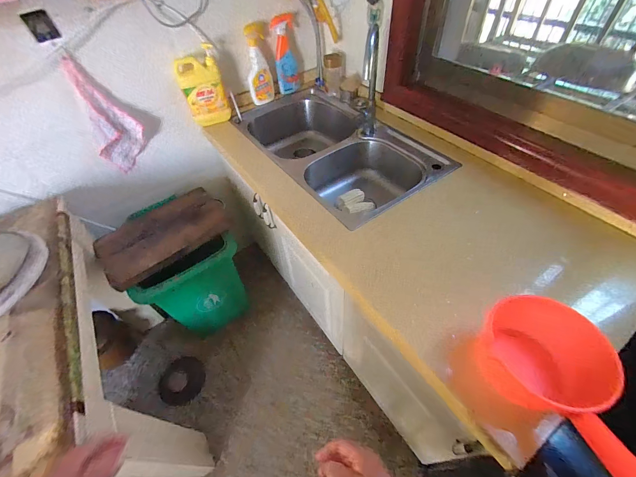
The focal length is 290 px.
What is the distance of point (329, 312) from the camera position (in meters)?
1.046

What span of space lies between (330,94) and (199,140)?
58.4 cm

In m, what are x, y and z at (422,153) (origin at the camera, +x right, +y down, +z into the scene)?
(0.343, -0.280, 0.949)

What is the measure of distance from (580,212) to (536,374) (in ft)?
1.472

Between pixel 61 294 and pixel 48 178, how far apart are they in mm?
571

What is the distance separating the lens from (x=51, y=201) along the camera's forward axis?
948 mm

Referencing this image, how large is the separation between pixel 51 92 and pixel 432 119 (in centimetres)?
121.2

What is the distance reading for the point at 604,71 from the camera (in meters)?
0.917

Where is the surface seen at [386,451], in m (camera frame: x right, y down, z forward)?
(0.255, 0.794, 1.052)

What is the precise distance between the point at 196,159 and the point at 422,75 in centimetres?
92.4

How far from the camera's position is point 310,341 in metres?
1.371

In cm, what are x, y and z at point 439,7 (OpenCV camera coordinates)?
(35.5, -67.4, 85.4)

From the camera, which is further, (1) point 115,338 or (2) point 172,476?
(1) point 115,338

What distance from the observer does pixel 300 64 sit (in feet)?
3.991

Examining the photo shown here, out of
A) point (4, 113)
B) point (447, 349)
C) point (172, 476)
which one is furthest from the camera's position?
point (172, 476)

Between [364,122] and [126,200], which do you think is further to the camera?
[126,200]

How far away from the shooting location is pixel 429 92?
98.5 centimetres

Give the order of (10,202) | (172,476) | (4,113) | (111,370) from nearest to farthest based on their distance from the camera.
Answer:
(4,113) < (10,202) < (172,476) < (111,370)

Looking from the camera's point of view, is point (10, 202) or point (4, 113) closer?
point (4, 113)

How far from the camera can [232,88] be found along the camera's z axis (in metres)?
1.127

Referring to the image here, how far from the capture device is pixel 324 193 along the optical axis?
101.4 cm

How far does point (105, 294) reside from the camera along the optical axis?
3.976 ft

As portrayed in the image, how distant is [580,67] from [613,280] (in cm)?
73.8
